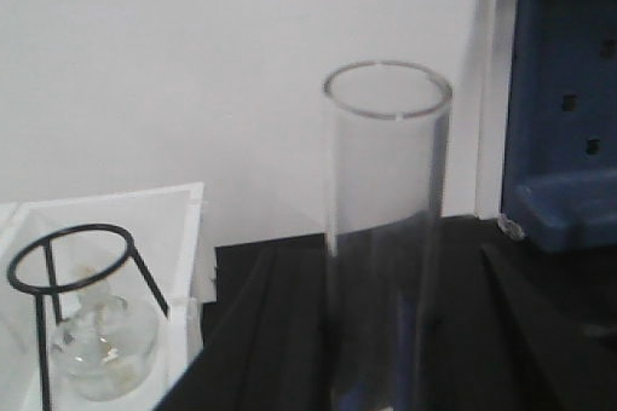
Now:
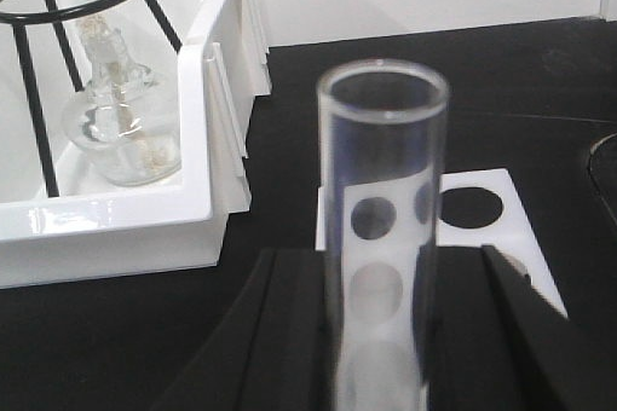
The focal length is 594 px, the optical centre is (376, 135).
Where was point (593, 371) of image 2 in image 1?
on the gripper
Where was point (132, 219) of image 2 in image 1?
out of view
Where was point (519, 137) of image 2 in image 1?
hidden
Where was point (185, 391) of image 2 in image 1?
on the gripper
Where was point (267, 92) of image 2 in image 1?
[213, 298]
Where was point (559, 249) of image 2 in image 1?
out of view
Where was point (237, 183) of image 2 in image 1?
hidden
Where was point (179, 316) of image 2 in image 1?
out of view
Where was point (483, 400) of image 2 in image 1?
on the gripper
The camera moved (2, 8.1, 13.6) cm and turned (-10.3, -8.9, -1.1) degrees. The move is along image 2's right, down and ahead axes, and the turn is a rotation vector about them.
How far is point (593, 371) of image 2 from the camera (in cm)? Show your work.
In image 1: it moves with the camera, so can't triangulate
Estimated depth: about 7.1 cm
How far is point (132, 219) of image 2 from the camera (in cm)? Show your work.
In image 1: out of view, so can't triangulate
Estimated depth: about 27.2 cm
